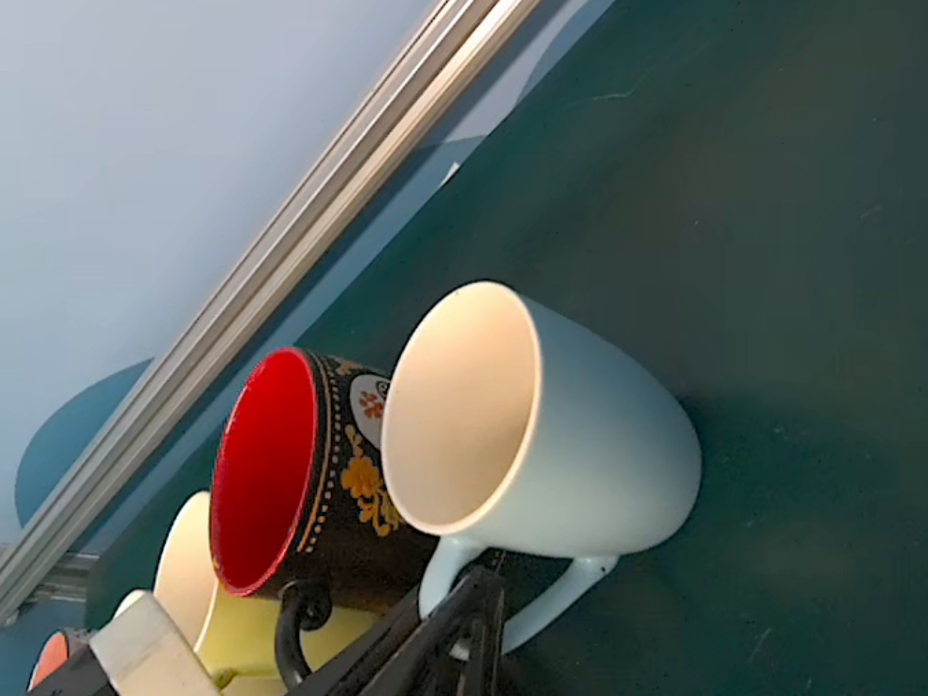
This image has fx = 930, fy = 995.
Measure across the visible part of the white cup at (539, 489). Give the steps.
Actual span: about 11.0 cm
Edge pixels: (386, 407), (646, 547)
Apparent span = sqrt((646 - 386)^2 + (547 - 407)^2) = 295 px
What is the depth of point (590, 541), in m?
0.339
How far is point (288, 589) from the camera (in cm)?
38.5
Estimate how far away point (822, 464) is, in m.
0.318
